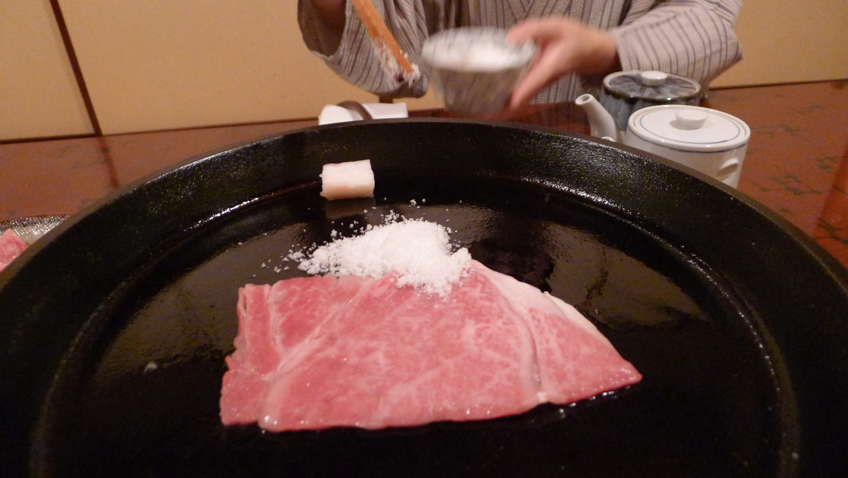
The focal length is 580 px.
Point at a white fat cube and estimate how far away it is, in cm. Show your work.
Pixel: (347, 180)
Edges: (322, 183), (373, 177)
Span in pixels = sqrt((373 - 322)^2 + (183 - 177)^2) = 51 px
True span ≈ 3.4 cm
Distance = focal length * true span / span in pixels = 580 * 3.4 / 51 = 38.7 cm
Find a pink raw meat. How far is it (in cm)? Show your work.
Pixel: (407, 353)
Edges: (227, 360), (614, 350)
Span in pixels = sqrt((614 - 227)^2 + (360 - 350)^2) = 387 px
True span ≈ 18.7 cm
Distance = focal length * true span / span in pixels = 580 * 18.7 / 387 = 28.0 cm
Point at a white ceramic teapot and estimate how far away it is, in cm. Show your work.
Pixel: (678, 135)
Edges: (575, 101), (745, 152)
Span in pixels = sqrt((745 - 575)^2 + (152 - 101)^2) = 177 px
True span ≈ 11.3 cm
Distance = focal length * true span / span in pixels = 580 * 11.3 / 177 = 37.0 cm
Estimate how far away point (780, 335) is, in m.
0.28
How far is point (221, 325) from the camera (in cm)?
30.0
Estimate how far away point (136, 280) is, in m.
0.33
